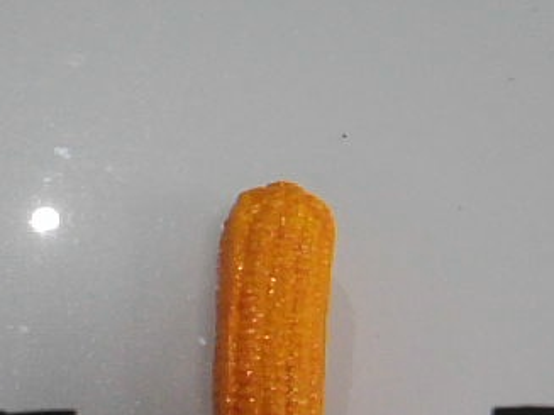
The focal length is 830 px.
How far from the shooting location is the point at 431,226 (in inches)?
14.79

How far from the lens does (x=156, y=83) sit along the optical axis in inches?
16.07

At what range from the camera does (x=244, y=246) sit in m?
0.316

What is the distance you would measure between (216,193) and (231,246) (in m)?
0.064

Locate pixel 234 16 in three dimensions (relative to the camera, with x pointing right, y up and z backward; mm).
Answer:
(-22, 98, -436)

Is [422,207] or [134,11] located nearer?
[422,207]

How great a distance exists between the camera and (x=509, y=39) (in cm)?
44.0

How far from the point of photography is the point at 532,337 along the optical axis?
0.349 meters

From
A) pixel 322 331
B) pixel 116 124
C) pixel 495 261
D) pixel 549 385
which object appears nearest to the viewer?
pixel 322 331

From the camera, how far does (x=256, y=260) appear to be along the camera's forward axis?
31.1cm

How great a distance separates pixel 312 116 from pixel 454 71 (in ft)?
0.259

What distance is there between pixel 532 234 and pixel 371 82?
0.357 feet

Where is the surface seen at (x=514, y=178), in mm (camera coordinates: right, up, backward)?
(111, 13, -393)

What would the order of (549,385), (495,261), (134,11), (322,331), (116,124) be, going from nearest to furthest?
(322,331) < (549,385) < (495,261) < (116,124) < (134,11)

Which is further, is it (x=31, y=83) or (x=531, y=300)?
(x=31, y=83)

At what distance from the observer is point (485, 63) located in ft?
1.412

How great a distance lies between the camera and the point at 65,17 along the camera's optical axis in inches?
16.81

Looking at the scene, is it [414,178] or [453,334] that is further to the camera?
[414,178]

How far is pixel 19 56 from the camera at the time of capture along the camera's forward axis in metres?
0.411

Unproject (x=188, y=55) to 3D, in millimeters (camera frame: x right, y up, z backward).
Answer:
(-44, 76, -420)

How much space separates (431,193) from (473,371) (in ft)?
0.284

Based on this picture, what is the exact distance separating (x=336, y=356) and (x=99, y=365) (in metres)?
0.096

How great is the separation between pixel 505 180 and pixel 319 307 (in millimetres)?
131
